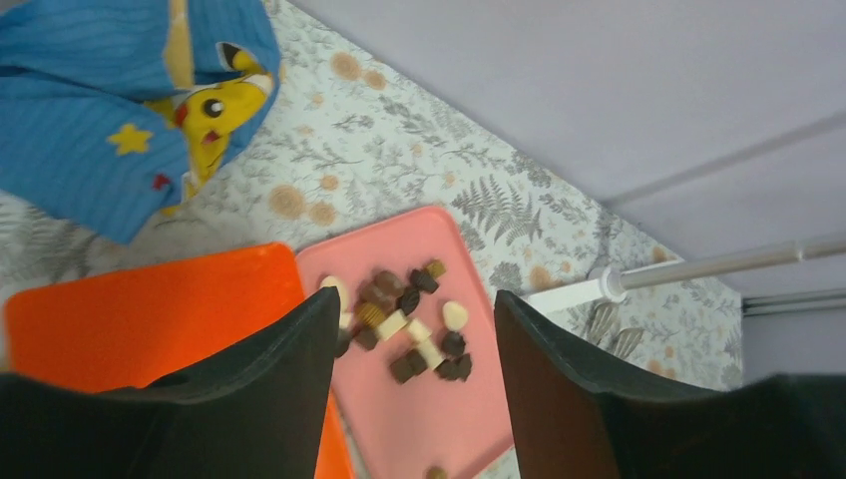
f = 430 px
(1) The blue Pikachu cloth at <100, 120>: still ahead of the fingertips after they advance 80 millimeters in the direction they face? Reply YES or NO.
Solution: YES.
(2) How deep is the chocolate at <414, 324> relative to the fingertips, in the gripper's pointing direction?
Solution: Approx. 154 millimeters.
(3) Please say distance from gripper finger tip until the pink tray at <440, 419>.
Solution: Approx. 381 millimeters.
(4) how far left-right is the chocolate at <414, 324> relative to the hand
Solution: Left by 10 millimeters.
